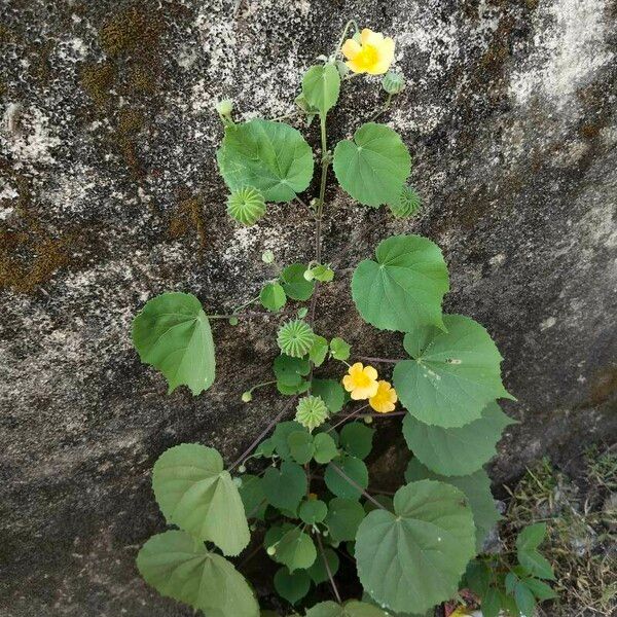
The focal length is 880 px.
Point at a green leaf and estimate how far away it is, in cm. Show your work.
Pixel: (415, 546)
Opposite edges: (378, 603), (455, 488)
Apparent span = √((455 − 378)² + (603 − 488)²) = 138 px
Actual span ≈ 7.8 cm
Distance from the camera = focal length × actual span / apparent span = 880 × 7.8 / 138 = 49.7 cm
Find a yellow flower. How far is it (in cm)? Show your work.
Pixel: (369, 52)
Opposite edges: (343, 53), (393, 51)
Apparent span = √((393 − 343)² + (53 − 51)²) = 50 px
Actual span ≈ 2.3 cm
Distance from the camera = focal length × actual span / apparent span = 880 × 2.3 / 50 = 40.5 cm
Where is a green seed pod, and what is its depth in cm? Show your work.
Pixel: (246, 206)
Opposite edges: (227, 204), (264, 207)
Apparent span = √((264 − 227)² + (207 − 204)²) = 37 px
Actual span ≈ 1.8 cm
Distance from the camera = focal length × actual span / apparent span = 880 × 1.8 / 37 = 42.8 cm
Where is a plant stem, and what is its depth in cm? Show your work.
Pixel: (262, 434)
Opposite edges: (230, 470), (296, 396)
Apparent span = √((296 − 230)² + (470 − 396)²) = 99 px
Actual span ≈ 5.7 cm
Distance from the camera = focal length × actual span / apparent span = 880 × 5.7 / 99 = 50.7 cm
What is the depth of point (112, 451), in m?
0.514
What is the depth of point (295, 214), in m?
0.473
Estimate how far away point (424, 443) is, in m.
0.541
